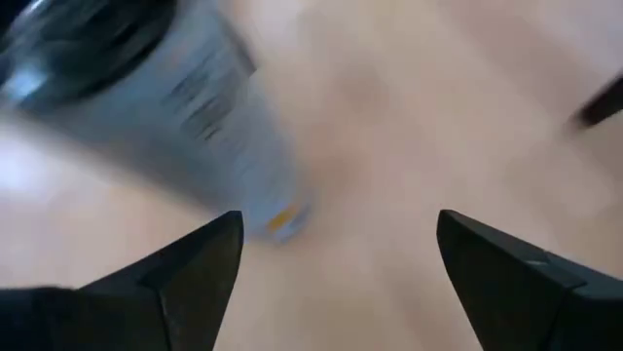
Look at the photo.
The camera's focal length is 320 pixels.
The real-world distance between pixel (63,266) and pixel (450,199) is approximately 26.6 centimetres.
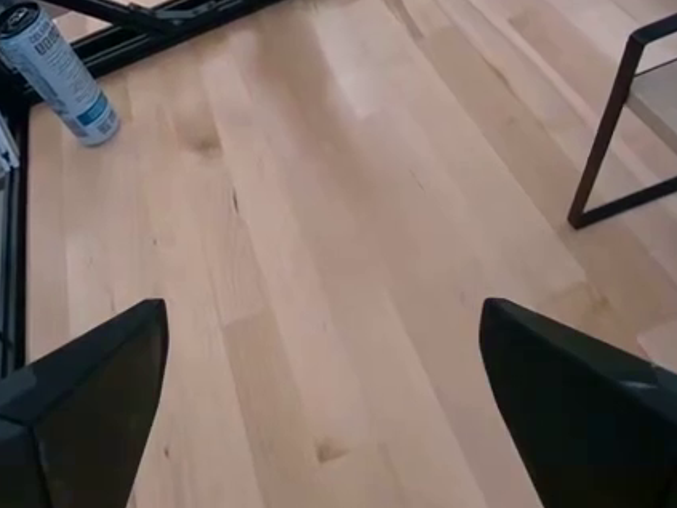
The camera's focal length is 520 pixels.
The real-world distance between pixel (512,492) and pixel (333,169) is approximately 30.3 centimetres.
